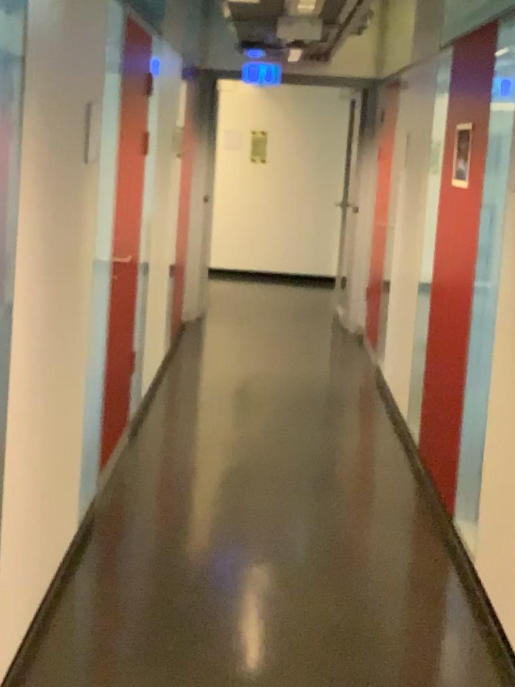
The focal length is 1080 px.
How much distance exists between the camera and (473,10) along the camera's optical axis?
4512 mm

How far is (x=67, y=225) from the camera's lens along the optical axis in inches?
137

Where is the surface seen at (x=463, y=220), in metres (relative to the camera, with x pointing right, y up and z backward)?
(0.90, 0.54, -4.73)

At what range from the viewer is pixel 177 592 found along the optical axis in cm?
389

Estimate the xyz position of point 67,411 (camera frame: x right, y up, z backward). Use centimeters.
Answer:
(-67, -24, -379)

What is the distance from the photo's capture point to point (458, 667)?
139 inches

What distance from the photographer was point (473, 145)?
14.9 feet

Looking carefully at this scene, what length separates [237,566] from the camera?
4141 millimetres

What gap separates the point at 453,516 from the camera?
4.65m

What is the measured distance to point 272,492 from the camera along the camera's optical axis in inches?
196

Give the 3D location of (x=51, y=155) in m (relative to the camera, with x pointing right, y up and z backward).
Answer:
(-0.62, 0.56, -3.19)

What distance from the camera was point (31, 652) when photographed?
3.37 metres
